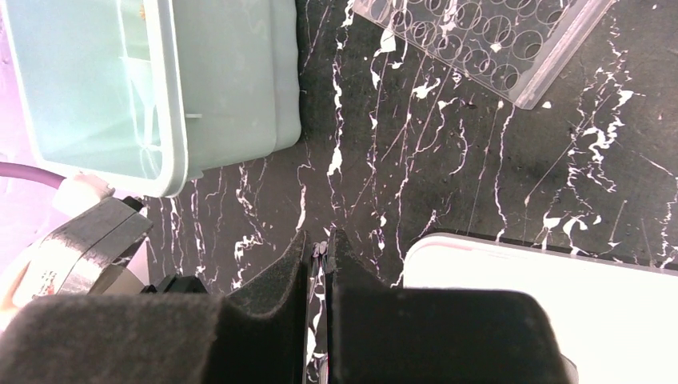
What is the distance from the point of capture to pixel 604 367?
0.21 metres

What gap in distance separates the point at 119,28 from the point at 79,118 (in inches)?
4.64

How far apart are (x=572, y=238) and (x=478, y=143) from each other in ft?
0.28

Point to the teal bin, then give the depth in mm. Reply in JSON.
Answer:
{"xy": [172, 96], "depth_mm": 198}

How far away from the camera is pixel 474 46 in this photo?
0.23 meters

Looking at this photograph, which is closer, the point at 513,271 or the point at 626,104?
the point at 626,104

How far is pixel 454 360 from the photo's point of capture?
0.03m

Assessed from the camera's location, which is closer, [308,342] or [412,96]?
[308,342]

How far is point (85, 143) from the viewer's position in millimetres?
394

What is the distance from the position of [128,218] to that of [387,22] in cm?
21.8

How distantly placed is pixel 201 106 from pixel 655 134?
0.863 feet

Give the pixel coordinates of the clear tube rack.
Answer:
[488, 48]

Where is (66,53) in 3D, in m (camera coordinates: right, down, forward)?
(-0.298, -0.155, 0.375)

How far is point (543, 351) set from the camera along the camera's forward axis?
0.100ft

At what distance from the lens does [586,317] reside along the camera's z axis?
0.21 meters

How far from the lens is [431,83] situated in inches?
9.85

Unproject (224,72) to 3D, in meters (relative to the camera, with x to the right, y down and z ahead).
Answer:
(-0.079, -0.084, 0.237)

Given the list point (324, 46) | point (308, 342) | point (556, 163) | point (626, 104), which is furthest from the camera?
point (324, 46)

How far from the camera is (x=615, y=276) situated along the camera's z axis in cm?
19.7
